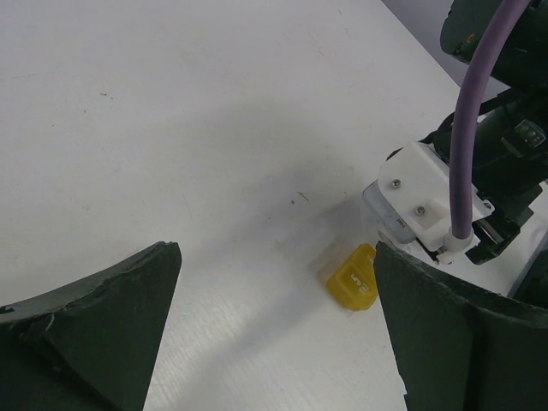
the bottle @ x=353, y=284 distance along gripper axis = 2.3 in
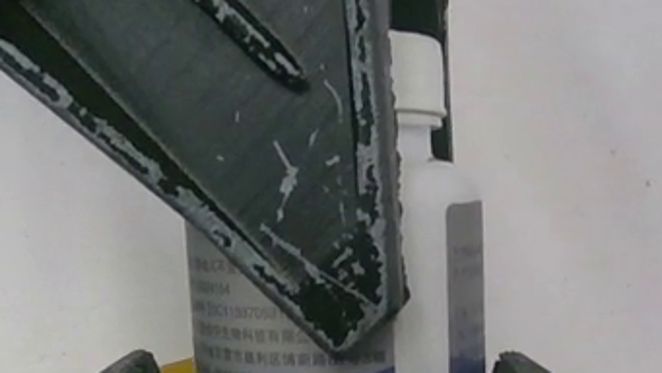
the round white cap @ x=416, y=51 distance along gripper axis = 0.9 in
